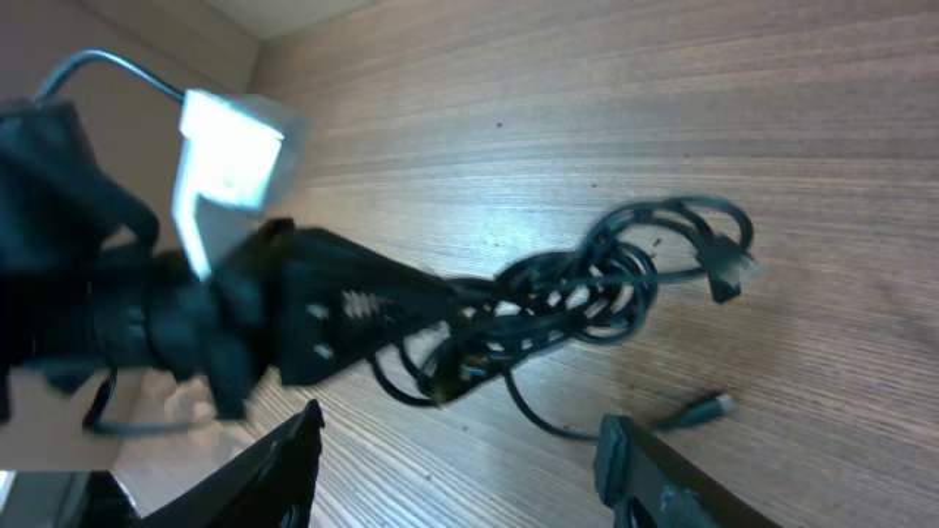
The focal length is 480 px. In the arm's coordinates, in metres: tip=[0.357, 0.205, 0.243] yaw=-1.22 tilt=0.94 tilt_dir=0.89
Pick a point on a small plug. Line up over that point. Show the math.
Small plug: pixel (712, 408)
Spot straight below the gripper: (703, 433)
Offset right in the picture ≈ 0.008 m
Offset up in the picture ≈ 0.014 m
Picture right, in the arm's axes = (cos(yaw), sin(yaw)) = (cos(-1.22), sin(-1.22)) = (0.344, -0.939)
Picture up, in the arm's axes = (-sin(yaw), cos(yaw)) = (0.939, 0.344)
Move = offset right × picture right + offset up × picture up = 0.008 × (0.344, -0.939) + 0.014 × (0.939, 0.344) = (0.016, -0.003) m
Goal = tip + move = (0.357, 0.205) + (0.016, -0.003) = (0.373, 0.202) m
Distance to move = √(0.016² + (-0.003)²) = 0.016 m
Lined up to begin with (within 0.02 m)? 0.016 < 0.02, so yes
